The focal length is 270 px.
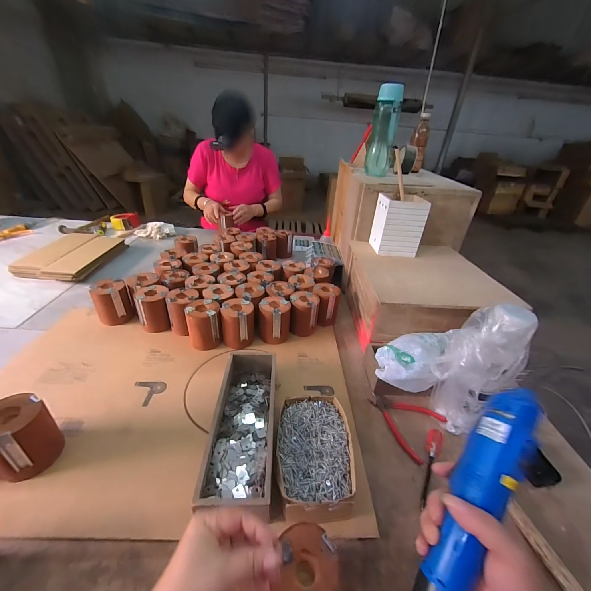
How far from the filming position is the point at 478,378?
0.452m

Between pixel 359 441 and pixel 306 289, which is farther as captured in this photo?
pixel 306 289

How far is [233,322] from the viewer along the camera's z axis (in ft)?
2.096

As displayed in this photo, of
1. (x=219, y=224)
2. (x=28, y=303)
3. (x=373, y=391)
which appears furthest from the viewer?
(x=219, y=224)

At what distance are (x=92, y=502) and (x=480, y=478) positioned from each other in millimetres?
505

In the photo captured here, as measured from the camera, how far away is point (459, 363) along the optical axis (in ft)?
1.544

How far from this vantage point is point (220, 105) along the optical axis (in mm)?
1153

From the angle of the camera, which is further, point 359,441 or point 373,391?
point 373,391

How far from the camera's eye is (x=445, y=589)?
226 mm

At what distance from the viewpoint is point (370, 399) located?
1.926 ft

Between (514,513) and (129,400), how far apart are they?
2.230 ft

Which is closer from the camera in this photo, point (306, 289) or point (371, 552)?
point (371, 552)

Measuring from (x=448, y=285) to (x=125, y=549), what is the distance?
2.383 ft

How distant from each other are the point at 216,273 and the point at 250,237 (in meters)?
0.296

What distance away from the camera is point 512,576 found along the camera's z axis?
0.210m

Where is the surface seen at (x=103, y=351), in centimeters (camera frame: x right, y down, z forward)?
(-44.9, 13.0, 64.2)

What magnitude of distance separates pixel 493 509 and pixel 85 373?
70.6 cm

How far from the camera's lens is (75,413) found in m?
0.496

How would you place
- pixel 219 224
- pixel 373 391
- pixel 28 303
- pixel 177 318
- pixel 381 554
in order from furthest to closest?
pixel 219 224 → pixel 28 303 → pixel 177 318 → pixel 373 391 → pixel 381 554

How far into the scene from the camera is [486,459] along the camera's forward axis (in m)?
0.254

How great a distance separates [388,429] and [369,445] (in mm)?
60

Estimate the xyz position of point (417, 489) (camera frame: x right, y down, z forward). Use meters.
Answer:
(0.202, 0.322, 0.455)

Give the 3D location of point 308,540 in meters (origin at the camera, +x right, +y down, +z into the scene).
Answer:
(0.014, 0.276, 0.309)
